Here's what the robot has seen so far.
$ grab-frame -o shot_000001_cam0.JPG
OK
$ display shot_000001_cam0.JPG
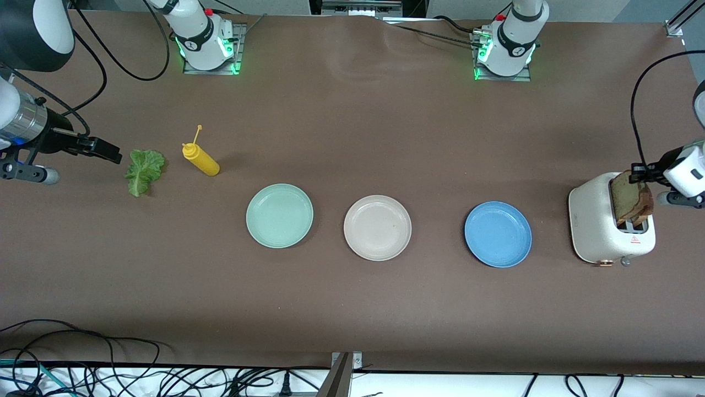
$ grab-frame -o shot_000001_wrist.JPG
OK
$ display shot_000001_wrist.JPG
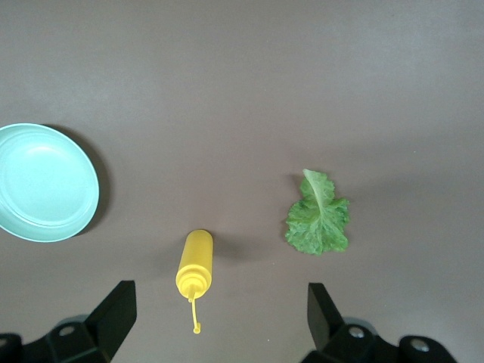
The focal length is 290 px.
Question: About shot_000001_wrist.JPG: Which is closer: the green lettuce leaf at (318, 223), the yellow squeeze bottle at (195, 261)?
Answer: The yellow squeeze bottle.

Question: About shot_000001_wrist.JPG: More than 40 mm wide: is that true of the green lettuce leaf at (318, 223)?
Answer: Yes.

